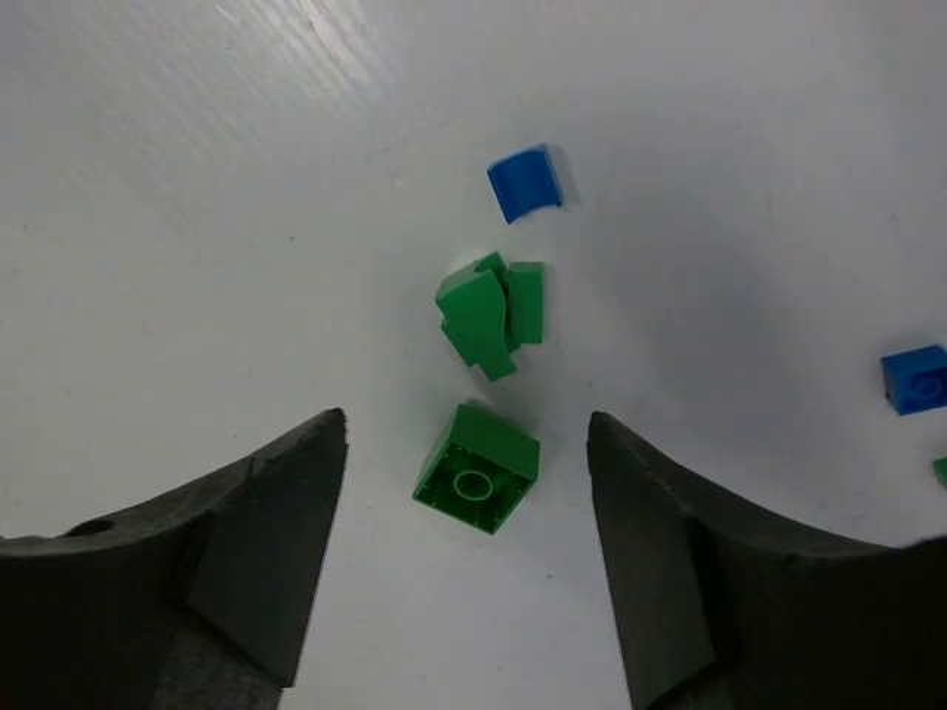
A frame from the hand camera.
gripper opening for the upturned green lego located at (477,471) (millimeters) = 33
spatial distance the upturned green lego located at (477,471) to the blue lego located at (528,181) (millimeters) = 92
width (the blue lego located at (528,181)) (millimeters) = 17
